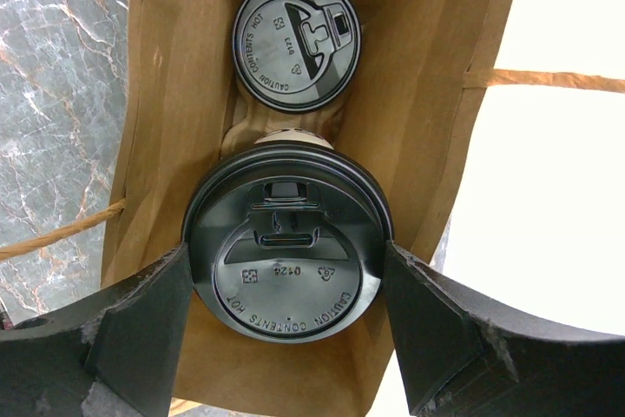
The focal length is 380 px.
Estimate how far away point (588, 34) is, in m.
0.523
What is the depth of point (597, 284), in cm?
61.3
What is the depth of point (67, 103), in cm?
28.9
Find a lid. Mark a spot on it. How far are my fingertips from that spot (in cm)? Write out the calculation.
Where the fingertips would meet: at (288, 252), depth ≈ 15.0 cm
Lid: at (295, 35), depth ≈ 24.8 cm
Ahead = object depth - fingertip depth = 24.8 - 15.0 = 9.8 cm
Right of the fingertips ≈ 0.4 cm
Down from the fingertips ≈ -13.3 cm
Distance = sqrt(ahead^2 + right^2 + down^2) = sqrt(9.8^2 + 0.4^2 + (-13.3)^2) = 16.5 cm
